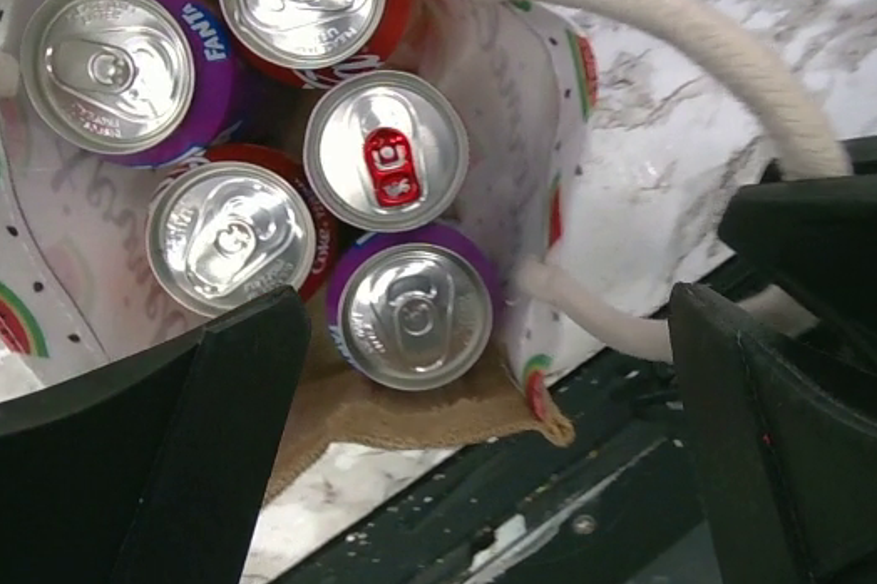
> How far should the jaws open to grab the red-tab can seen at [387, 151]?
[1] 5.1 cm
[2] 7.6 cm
1
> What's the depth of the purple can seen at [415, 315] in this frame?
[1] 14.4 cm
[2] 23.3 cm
2
